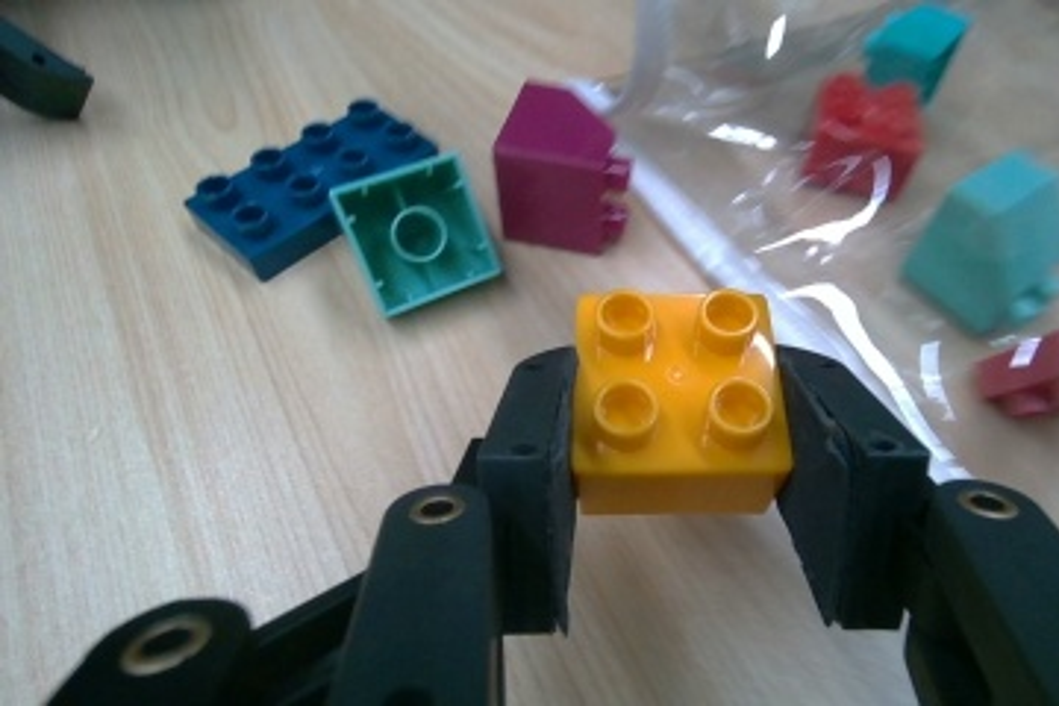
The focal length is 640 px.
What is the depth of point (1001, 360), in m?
0.15
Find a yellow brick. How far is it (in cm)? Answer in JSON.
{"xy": [678, 401], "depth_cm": 9.4}
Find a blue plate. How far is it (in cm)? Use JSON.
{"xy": [301, 183], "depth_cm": 17.3}
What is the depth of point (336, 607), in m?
0.06
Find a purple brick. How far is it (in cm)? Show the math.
Position in the image: (554, 166)
Edges: (555, 245), (567, 90)
Apparent span = sqrt((567 - 555)**2 + (245 - 90)**2) = 155 px
True span ~ 4.2 cm
Distance from the camera = focal length * true span / apparent span = 640 * 4.2 / 155 = 17.3 cm
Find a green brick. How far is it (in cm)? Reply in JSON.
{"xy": [416, 233], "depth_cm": 15.9}
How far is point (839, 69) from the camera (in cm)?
23.5
